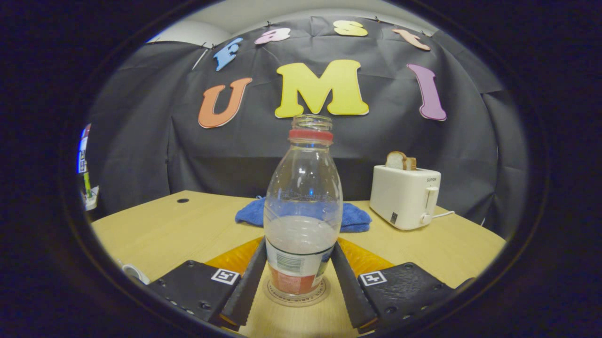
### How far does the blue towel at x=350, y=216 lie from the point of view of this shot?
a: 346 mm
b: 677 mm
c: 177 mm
a

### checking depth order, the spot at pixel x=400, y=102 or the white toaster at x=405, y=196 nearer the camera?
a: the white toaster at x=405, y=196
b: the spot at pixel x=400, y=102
a

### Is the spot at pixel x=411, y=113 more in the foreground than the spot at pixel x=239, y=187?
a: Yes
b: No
a

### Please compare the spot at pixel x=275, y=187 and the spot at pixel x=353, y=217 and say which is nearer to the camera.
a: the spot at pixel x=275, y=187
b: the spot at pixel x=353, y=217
a

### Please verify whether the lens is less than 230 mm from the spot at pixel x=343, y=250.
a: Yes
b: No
a

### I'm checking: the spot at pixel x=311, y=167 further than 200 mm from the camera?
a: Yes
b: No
b

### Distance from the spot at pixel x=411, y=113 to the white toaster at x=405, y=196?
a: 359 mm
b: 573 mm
a

